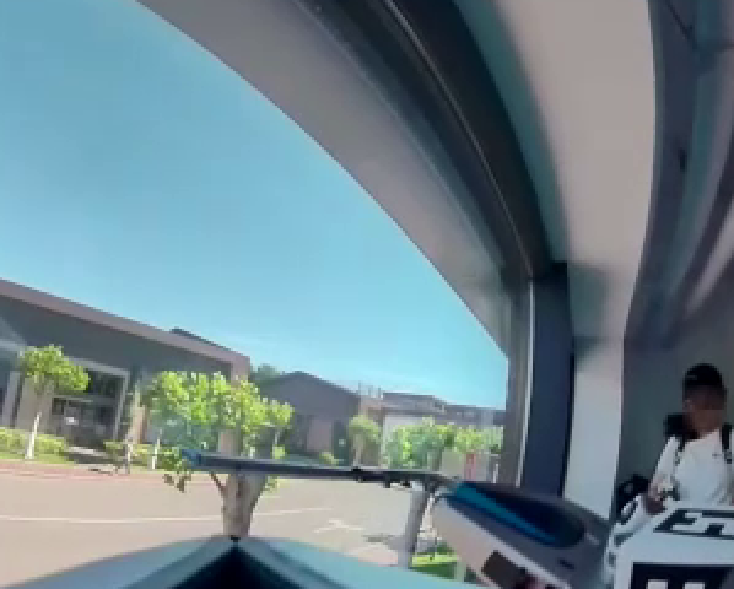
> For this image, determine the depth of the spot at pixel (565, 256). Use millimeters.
About 1307mm.
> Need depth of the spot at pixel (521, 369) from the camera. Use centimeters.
About 129.0cm.
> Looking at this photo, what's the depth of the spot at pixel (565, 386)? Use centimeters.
About 127.7cm.
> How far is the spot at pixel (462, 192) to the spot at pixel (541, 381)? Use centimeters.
About 68.6cm.
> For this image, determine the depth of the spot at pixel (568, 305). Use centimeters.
About 134.6cm.
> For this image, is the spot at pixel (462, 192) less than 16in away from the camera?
Nope.
